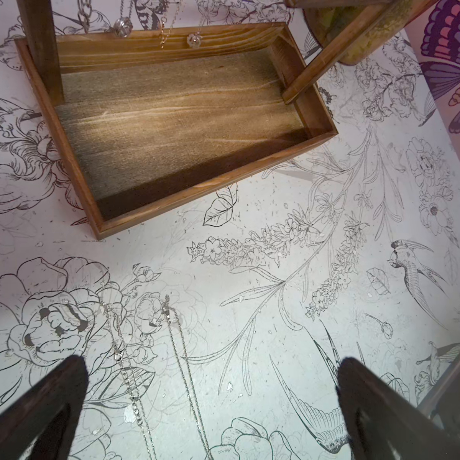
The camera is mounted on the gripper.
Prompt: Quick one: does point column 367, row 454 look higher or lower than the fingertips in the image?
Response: Lower.

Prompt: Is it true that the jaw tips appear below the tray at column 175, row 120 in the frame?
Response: Yes.

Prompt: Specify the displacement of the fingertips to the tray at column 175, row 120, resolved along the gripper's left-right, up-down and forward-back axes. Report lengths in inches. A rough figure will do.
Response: 2 inches to the left; 2 inches up; 9 inches forward.

